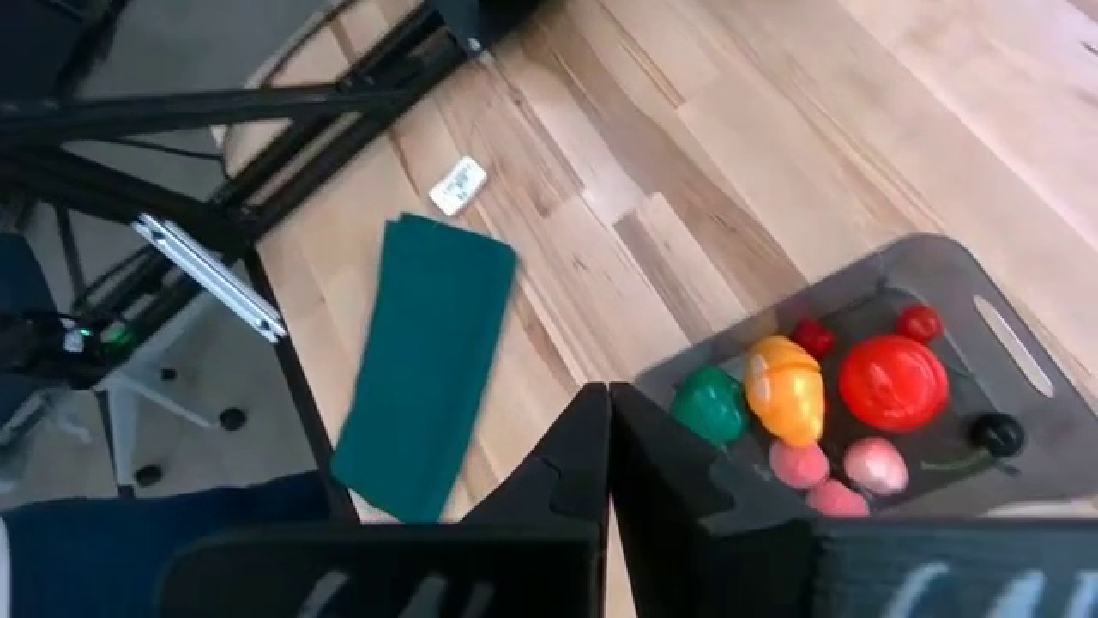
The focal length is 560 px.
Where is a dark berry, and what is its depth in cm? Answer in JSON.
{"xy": [994, 435], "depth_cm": 30.7}
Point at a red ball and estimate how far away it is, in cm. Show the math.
Position in the image: (892, 381)
Edge pixels: (893, 335), (893, 431)
Apparent size = 431 - 335 = 96 px
Real size ≈ 5.4 cm
Distance = focal length × real size / apparent size = 560 × 5.4 / 96 = 31.5 cm
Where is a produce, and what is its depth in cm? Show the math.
Position in the image: (807, 404)
Edge pixels: (784, 337), (784, 442)
Apparent size = 442 - 337 = 105 px
Real size ≈ 6.2 cm
Distance = focal length × real size / apparent size = 560 × 6.2 / 105 = 33.1 cm
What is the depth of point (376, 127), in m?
0.53
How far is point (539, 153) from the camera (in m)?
0.47
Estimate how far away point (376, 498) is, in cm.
45.4
